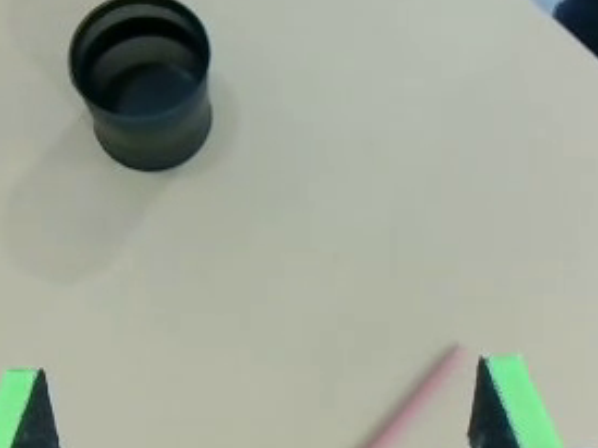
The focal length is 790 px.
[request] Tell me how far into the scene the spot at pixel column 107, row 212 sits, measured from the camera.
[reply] 514 millimeters.
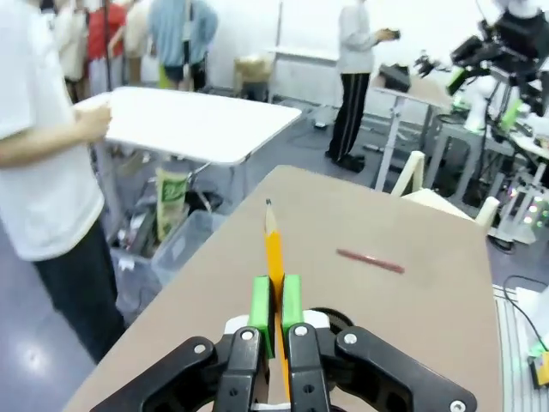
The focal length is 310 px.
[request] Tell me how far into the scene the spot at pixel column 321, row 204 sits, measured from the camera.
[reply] 736 millimeters.
